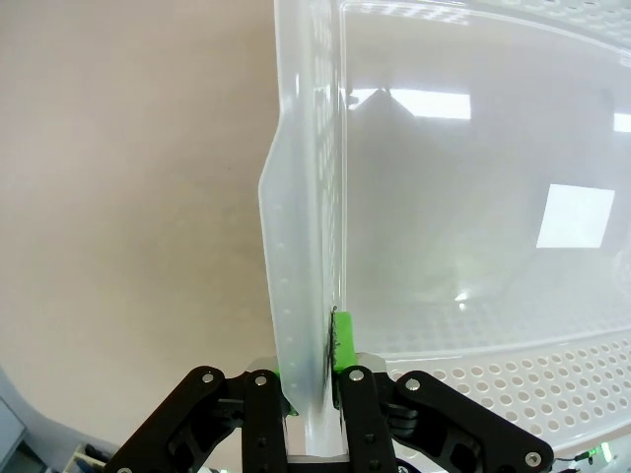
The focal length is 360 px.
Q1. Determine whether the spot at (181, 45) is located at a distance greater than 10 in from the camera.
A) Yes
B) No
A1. B

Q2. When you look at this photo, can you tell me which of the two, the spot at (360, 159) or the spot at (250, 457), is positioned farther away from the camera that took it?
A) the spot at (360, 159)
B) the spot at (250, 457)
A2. A

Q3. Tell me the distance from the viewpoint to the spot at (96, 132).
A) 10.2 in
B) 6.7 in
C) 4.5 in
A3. B

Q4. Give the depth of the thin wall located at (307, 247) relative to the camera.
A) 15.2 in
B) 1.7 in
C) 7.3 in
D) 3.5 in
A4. D

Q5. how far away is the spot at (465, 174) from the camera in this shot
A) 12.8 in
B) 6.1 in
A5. B

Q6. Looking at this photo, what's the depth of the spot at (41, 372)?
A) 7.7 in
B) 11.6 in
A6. B

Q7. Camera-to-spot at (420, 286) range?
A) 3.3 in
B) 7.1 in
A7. B

